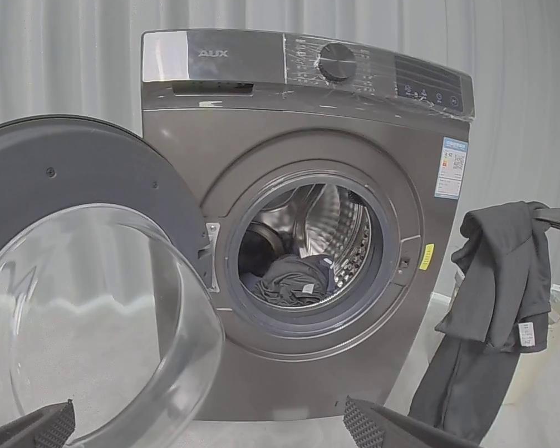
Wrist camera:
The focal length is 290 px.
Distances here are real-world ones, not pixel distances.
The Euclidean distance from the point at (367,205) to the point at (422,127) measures 17.0 centimetres.
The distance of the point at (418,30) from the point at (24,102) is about 149.8 centimetres.
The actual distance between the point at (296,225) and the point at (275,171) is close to 34.5 centimetres.
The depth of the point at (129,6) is 75.2 centimetres.
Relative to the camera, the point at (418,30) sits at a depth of 104.4 centimetres.
